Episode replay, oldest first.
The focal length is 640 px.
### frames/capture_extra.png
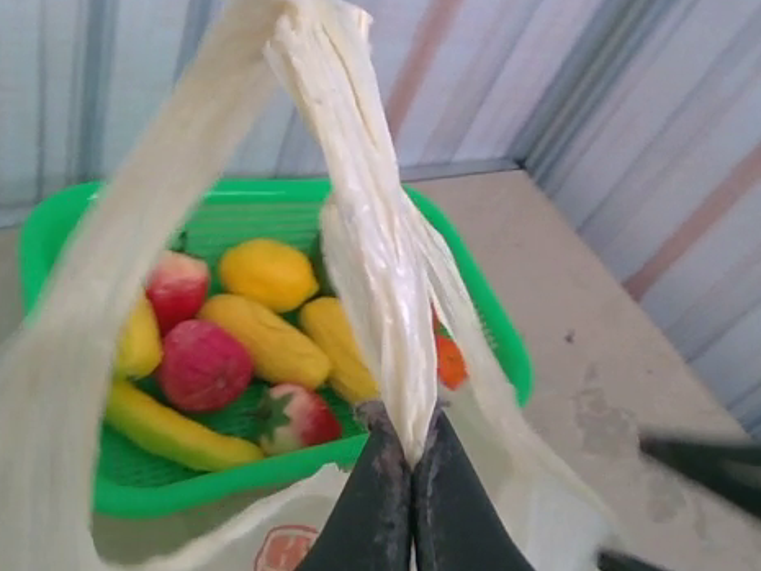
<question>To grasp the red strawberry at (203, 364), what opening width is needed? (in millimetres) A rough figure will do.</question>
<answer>69</answer>
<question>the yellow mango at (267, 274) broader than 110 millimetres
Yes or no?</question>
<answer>no</answer>
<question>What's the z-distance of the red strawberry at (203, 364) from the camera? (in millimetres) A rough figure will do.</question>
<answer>462</answer>
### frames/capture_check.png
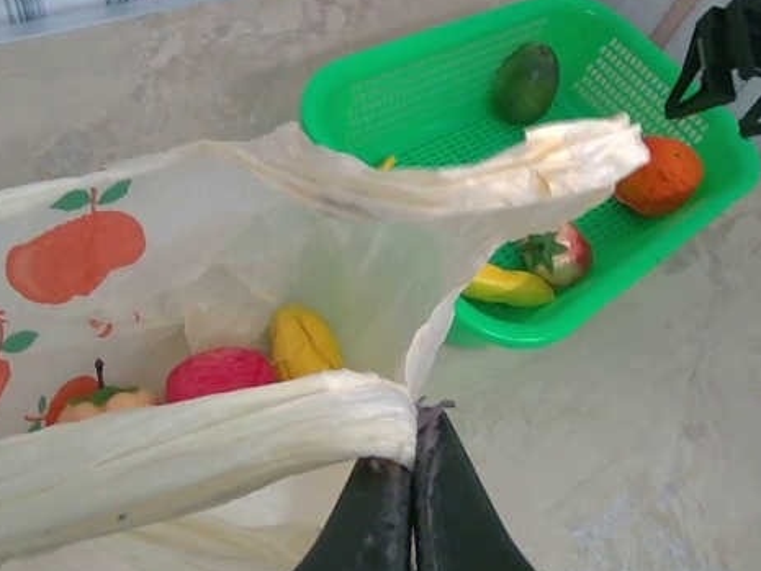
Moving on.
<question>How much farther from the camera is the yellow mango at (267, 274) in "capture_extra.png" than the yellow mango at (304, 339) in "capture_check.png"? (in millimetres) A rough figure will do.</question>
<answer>131</answer>
